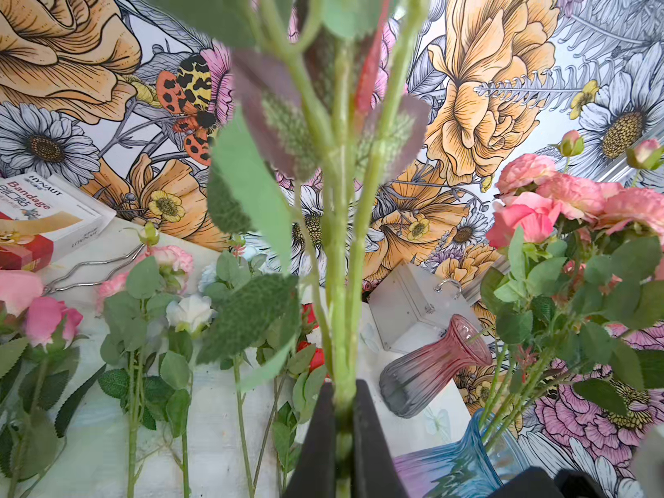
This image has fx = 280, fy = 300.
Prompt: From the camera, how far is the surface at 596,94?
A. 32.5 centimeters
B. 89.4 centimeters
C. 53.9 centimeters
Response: C

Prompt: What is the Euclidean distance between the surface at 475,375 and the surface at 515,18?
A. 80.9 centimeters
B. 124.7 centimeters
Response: A

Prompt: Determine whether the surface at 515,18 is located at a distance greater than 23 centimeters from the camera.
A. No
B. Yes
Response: B

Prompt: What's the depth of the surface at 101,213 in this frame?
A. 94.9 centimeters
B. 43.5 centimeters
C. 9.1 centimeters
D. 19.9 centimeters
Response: B

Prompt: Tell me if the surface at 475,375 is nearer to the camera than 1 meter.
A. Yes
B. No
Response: A

